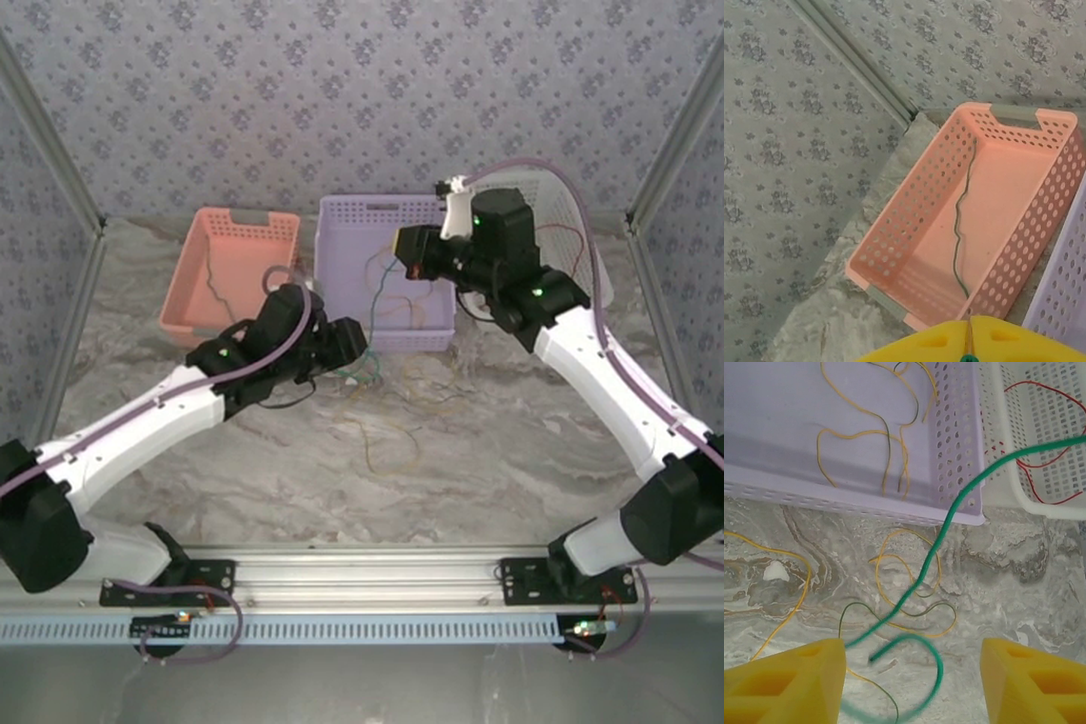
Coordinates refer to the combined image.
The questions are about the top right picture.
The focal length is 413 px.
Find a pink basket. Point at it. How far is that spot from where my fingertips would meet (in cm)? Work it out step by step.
Where the fingertips would meet: at (967, 339), depth ≈ 9.3 cm
Pink basket: at (930, 236), depth ≈ 60.3 cm
Ahead = object depth - fingertip depth = 60.3 - 9.3 = 51.0 cm
Right of the fingertips ≈ -4.9 cm
Down from the fingertips ≈ 4.2 cm
Straight-line distance = √(ahead² + right² + down²) = √(51.0² + (-4.9)² + 4.2²) = 51.4 cm
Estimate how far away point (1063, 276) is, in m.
0.39
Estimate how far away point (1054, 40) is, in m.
0.54
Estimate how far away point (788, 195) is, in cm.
72.9
